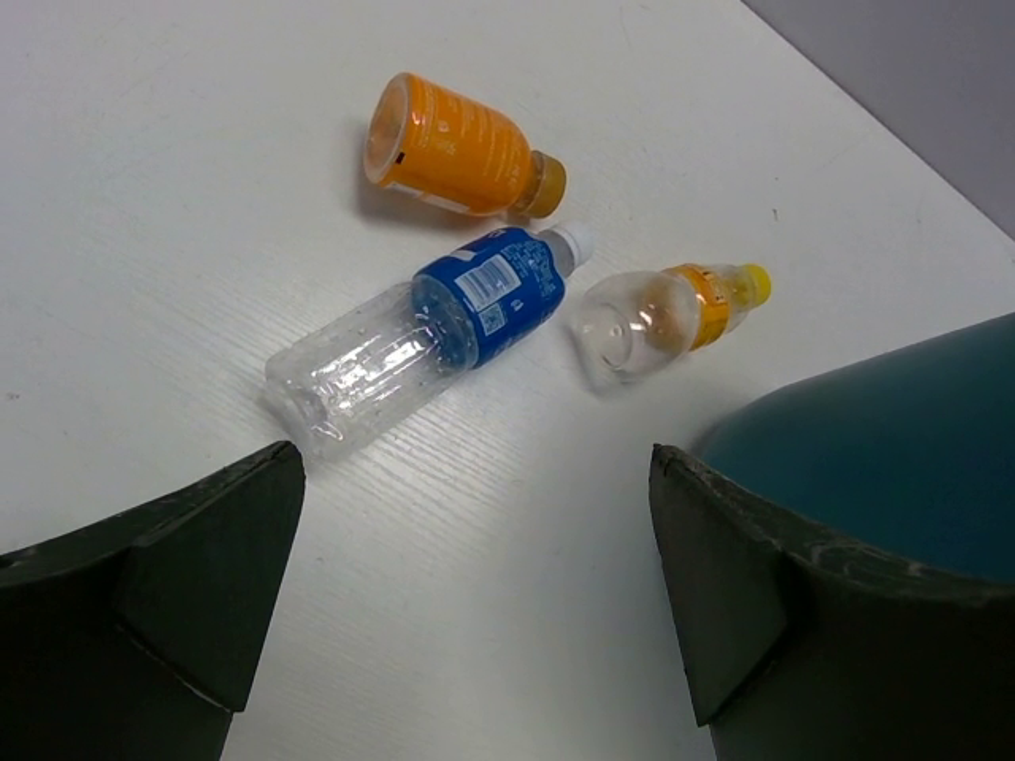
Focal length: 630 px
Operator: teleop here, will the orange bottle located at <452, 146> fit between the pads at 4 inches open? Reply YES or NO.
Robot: YES
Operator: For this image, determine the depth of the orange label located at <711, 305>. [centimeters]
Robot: 39 centimeters
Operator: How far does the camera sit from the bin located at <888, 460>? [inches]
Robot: 10 inches
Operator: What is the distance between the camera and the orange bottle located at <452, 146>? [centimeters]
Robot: 34 centimeters
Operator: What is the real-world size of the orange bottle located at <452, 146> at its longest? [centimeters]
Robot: 12 centimeters
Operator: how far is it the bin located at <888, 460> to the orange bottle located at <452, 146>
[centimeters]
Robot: 26 centimeters
